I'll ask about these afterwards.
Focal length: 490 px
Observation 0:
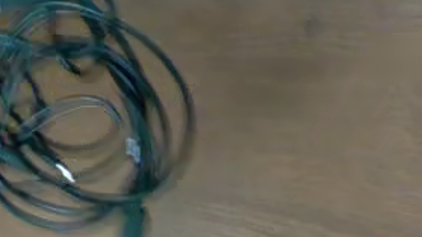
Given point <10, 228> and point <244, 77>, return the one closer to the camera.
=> point <244, 77>
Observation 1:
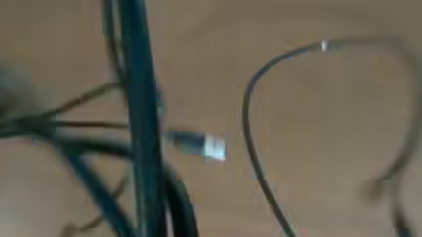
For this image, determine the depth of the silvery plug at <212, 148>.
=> 44.4 cm
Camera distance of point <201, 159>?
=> 44.4 cm
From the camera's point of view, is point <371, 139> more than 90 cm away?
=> no
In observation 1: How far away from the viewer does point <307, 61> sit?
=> 44.2 cm
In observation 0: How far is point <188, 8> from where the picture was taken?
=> 47.4 cm
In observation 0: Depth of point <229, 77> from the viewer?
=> 42.6 cm
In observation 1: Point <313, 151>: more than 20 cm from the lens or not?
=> yes
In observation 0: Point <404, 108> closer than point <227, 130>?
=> yes
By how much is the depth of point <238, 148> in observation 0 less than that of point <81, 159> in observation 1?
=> 6.1 cm
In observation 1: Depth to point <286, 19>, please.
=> 45.1 cm
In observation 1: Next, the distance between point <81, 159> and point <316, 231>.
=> 22.5 cm
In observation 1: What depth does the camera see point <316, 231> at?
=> 41.9 cm
